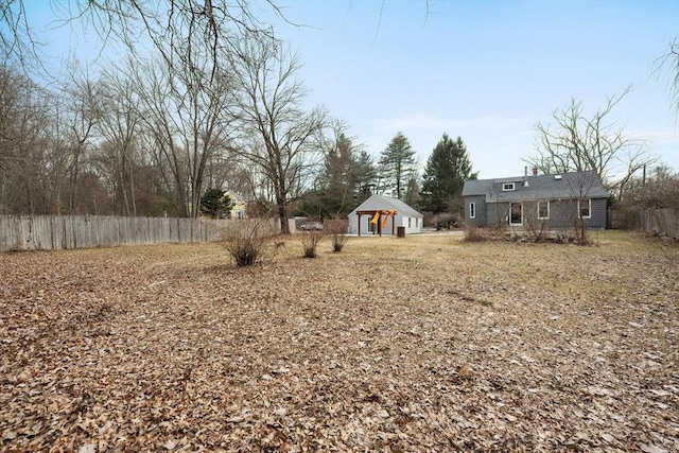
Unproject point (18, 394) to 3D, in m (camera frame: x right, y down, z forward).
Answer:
(-2.25, 1.18, 2.22)

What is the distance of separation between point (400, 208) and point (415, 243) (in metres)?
12.2

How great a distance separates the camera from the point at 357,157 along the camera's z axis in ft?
105

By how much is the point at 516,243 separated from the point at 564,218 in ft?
35.7

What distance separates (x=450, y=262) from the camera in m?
8.10

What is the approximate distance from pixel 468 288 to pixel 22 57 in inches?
231

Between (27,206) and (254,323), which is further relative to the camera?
(27,206)

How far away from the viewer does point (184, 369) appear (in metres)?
2.59

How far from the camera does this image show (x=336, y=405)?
84.1 inches

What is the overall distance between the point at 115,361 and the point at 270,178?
55.1ft

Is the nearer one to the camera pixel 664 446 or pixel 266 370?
pixel 664 446

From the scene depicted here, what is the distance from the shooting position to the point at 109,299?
4.58 metres

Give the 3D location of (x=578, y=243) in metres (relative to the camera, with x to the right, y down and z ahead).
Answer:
(8.82, 0.63, 11.68)

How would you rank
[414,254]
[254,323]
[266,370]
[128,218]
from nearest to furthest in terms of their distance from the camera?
1. [266,370]
2. [254,323]
3. [414,254]
4. [128,218]

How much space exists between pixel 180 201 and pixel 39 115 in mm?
9698

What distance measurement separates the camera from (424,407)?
2123 millimetres

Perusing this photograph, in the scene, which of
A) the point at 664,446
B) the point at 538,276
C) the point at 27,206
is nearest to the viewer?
the point at 664,446

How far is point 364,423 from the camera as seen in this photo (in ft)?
6.42

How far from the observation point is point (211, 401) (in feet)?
7.07

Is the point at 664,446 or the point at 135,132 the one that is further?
the point at 135,132

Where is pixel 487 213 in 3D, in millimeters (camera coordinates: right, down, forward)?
(11279, -970, 24141)

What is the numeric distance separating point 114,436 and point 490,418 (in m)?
2.27

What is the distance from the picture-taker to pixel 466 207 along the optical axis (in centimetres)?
2580
